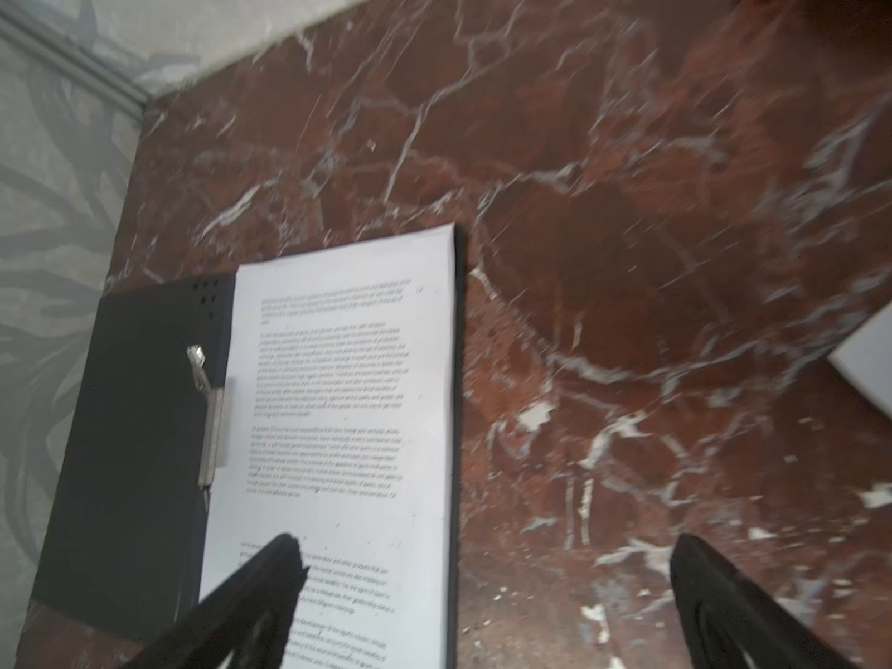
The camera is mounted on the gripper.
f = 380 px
Query: Figure out the distance from the fingertips to the paper near (x=334, y=470).
Result: 21.3 cm.
